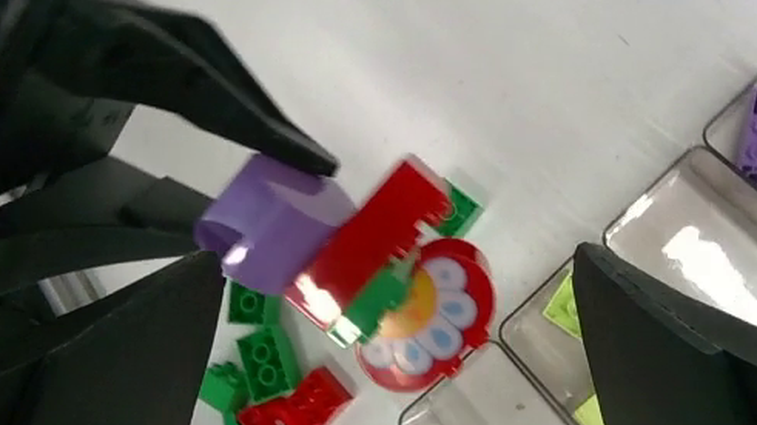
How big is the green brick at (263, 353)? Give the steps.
Real size ≈ 4.7 cm
Endpoints: (256, 331), (278, 395)
Size in pixels = √((278 − 256)² + (395 − 331)²) = 68 px
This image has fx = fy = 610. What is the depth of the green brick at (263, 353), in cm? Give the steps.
Depth = focal length × real size / size in pixels = 610 × 4.7 / 68 = 42.2 cm
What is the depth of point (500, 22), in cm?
44.1
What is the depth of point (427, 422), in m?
0.405
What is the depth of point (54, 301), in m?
0.502
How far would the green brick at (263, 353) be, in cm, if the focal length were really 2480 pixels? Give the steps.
Depth = focal length × real size / size in pixels = 2480 × 4.7 / 68 = 171.4 cm
